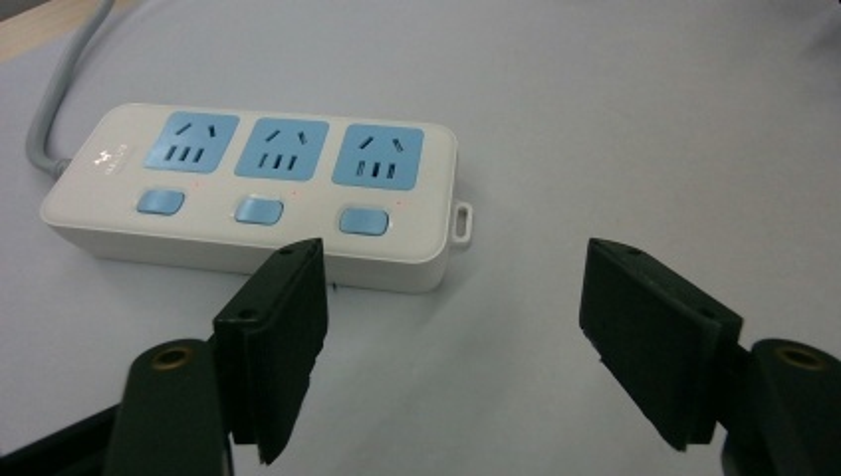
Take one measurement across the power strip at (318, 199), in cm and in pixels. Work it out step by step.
Physical size ≈ 17.8 cm
Edges: (58, 181), (471, 211)
Apparent size = √((471 - 58)² + (211 - 181)²) = 414 px
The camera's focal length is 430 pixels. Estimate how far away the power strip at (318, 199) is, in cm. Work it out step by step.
Distance = focal length × physical size / apparent size = 430 × 17.8 / 414 = 18.5 cm
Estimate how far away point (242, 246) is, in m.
0.164
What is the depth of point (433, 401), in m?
0.159
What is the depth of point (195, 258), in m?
0.180
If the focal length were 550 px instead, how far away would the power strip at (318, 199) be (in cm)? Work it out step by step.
Distance = focal length × physical size / apparent size = 550 × 17.8 / 414 = 23.6 cm
